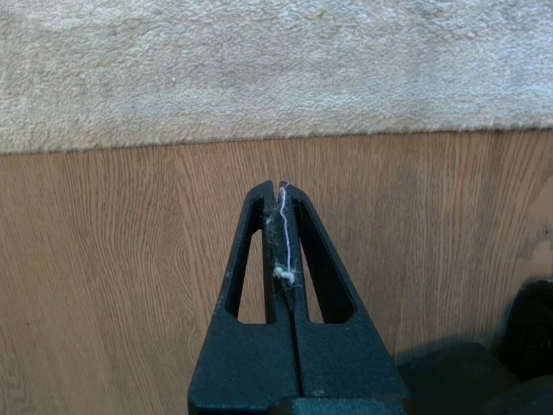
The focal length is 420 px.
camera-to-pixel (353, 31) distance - 15.4 in.
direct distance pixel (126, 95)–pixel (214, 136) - 3.7 in.
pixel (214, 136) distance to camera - 16.7 in.
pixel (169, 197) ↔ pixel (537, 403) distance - 15.9 in.
